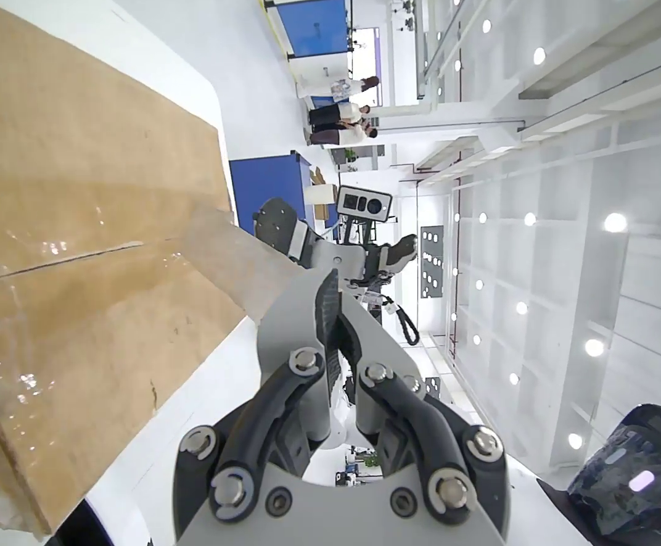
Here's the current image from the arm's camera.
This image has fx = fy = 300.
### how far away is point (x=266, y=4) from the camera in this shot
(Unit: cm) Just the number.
378

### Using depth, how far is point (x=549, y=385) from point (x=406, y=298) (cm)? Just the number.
381

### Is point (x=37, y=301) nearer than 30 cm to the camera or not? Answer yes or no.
Yes

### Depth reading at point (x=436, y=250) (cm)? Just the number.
788

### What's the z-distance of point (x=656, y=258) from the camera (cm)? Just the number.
345

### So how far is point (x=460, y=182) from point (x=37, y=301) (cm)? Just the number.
883

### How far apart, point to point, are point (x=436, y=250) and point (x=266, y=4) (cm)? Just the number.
614

